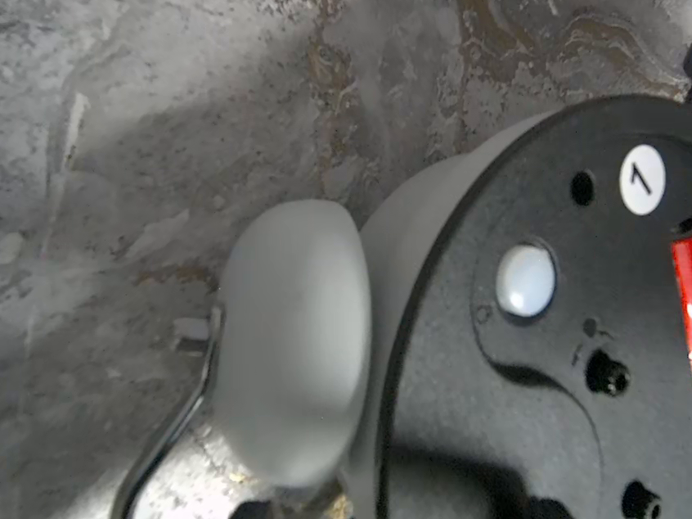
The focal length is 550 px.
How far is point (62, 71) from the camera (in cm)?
9.7
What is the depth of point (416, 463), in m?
0.084
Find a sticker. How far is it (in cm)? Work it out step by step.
Location: (644, 162)
Edge pixels: (642, 145), (642, 214)
Size in pixels = 214 − 145 = 69 px
Real size ≈ 1.3 cm
Distance from the camera = focal length × real size / size in pixels = 550 × 1.3 / 69 = 10.4 cm
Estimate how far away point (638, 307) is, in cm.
10.6
